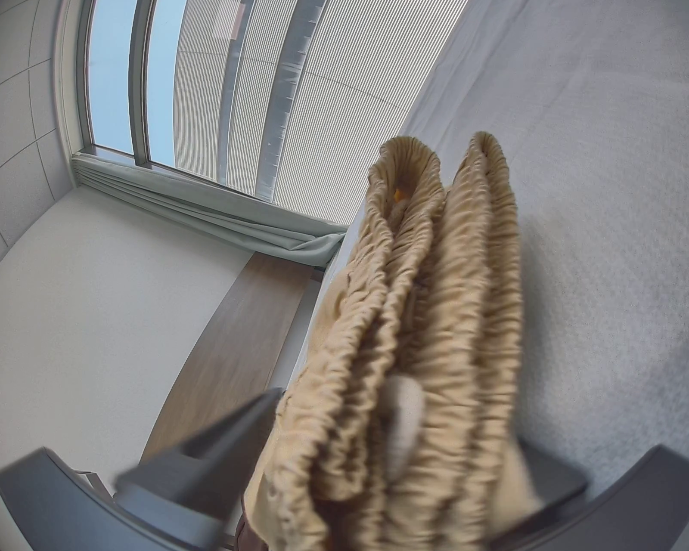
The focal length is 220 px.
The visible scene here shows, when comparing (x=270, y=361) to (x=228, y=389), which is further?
(x=270, y=361)

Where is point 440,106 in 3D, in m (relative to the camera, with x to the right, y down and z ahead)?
(0.149, -0.265, 0.280)

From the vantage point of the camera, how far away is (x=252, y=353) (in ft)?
3.174

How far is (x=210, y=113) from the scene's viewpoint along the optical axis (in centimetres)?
90.7

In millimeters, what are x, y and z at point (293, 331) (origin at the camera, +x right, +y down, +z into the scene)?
(-262, 283, 1102)

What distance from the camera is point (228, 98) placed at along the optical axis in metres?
0.848

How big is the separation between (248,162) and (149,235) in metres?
0.878

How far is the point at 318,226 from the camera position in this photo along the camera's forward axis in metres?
1.189

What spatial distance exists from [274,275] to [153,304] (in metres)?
0.700

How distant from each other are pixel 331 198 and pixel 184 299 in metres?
0.970

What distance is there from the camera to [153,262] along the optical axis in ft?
3.635

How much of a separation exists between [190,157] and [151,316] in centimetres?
94.9

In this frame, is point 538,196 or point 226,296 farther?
point 226,296

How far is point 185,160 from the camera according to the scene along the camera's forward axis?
1124 mm

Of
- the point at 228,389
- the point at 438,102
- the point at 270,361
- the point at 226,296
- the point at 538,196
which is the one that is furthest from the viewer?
the point at 226,296

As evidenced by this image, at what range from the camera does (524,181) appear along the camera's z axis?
8.4 centimetres

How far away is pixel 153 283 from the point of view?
1.035 metres

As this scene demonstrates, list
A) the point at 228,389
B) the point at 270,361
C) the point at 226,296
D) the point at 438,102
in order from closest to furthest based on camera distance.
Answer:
the point at 438,102, the point at 228,389, the point at 270,361, the point at 226,296

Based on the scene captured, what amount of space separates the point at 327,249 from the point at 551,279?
1149mm

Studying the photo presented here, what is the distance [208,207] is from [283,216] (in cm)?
47.5

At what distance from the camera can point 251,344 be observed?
996 mm

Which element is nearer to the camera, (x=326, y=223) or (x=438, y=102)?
(x=438, y=102)

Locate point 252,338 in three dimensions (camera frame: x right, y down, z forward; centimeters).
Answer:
(-44.4, 30.3, 101.7)
